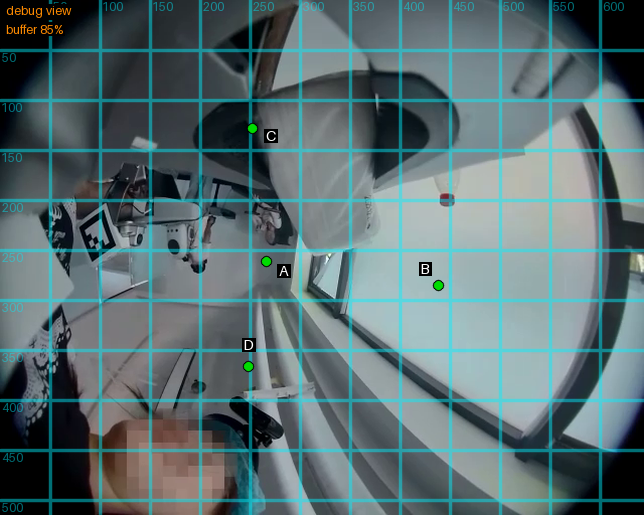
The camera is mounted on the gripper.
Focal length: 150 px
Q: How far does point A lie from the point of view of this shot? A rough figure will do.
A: 295 cm
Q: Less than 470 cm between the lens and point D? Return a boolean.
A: True
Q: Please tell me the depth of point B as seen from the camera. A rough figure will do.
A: 71 cm
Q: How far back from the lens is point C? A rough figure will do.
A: 6 cm
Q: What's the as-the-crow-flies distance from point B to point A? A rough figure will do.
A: 284 cm
